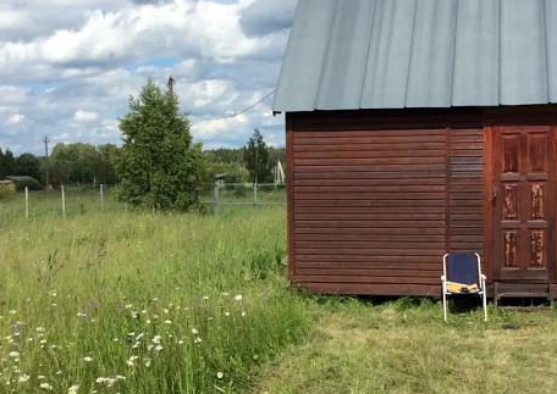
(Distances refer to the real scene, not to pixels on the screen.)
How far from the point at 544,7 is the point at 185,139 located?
1426cm

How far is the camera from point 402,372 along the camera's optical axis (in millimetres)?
6219

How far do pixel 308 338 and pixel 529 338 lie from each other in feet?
7.99

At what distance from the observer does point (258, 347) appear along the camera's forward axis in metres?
6.42

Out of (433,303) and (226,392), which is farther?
(433,303)

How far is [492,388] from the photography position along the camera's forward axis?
5.72 metres

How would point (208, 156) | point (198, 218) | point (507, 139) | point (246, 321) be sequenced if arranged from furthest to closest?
point (208, 156) → point (198, 218) → point (507, 139) → point (246, 321)

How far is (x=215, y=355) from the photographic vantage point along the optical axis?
5.78m

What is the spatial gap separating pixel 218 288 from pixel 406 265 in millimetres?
2610

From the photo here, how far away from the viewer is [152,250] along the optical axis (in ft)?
33.9

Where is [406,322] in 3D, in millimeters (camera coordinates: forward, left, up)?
(8563, -1591, -1568)

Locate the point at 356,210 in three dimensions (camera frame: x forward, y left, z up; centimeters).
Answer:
(969, -109, -19)

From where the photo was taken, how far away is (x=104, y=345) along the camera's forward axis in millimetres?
5425

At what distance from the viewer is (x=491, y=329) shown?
804cm

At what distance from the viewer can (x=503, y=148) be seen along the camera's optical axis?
9.18 meters

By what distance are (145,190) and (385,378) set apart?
17093mm

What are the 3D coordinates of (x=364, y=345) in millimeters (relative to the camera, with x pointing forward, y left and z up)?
(7220, -905, -1564)

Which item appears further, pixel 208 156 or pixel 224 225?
pixel 208 156

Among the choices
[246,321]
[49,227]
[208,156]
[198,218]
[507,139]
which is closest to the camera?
[246,321]

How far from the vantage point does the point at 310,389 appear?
5711 millimetres

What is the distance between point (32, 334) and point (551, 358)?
4768 mm

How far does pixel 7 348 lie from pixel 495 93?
6763 mm

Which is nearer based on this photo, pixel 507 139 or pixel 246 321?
pixel 246 321
